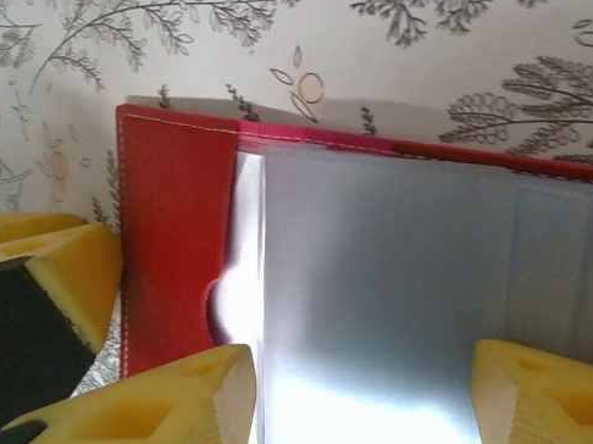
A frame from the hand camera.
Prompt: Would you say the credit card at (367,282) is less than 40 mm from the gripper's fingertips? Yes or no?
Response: yes

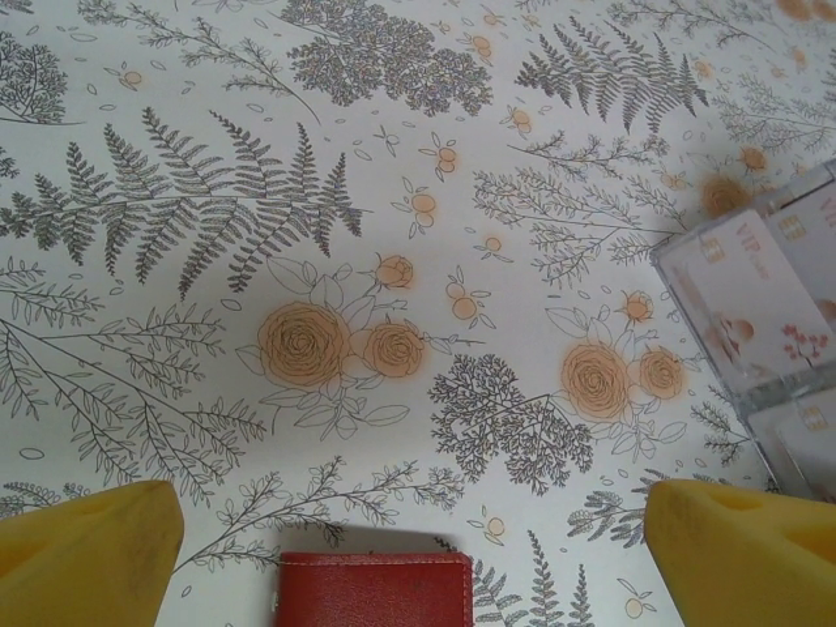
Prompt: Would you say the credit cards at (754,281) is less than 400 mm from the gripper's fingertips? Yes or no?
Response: yes

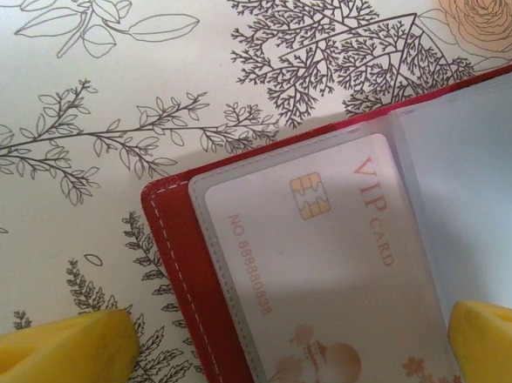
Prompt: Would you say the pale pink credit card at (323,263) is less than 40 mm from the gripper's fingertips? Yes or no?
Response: yes

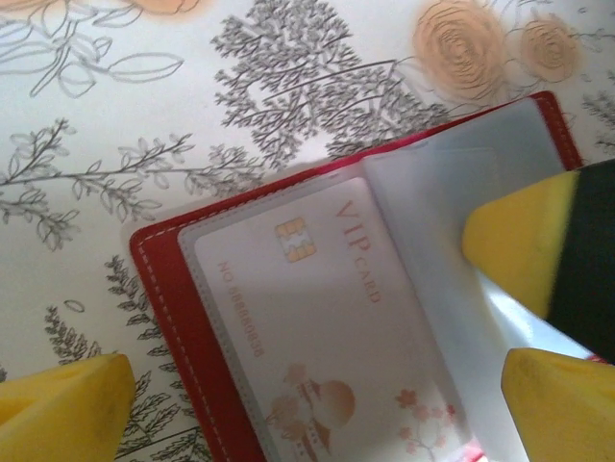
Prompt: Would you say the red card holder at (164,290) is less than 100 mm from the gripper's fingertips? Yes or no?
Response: yes

